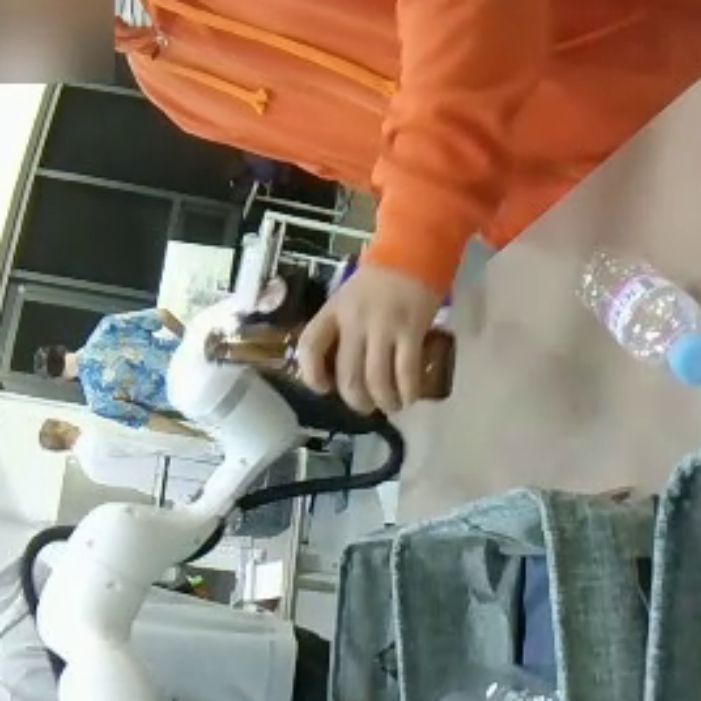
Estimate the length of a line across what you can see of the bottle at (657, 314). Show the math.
Actual size ≈ 5.1 cm
Edges: (630, 352), (676, 289)
Size in the image = √((676 − 630)² + (352 − 289)²) = 78 px
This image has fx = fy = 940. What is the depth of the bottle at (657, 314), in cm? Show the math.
Depth = focal length × actual size ÷ size in the image = 940 × 5.1 ÷ 78 = 61.5 cm
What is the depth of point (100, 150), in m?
5.765
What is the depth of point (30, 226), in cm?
557.7
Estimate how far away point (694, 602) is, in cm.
46.9
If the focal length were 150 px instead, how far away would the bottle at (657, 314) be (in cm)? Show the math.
Depth = focal length × actual size ÷ size in the image = 150 × 5.1 ÷ 78 = 9.8 cm
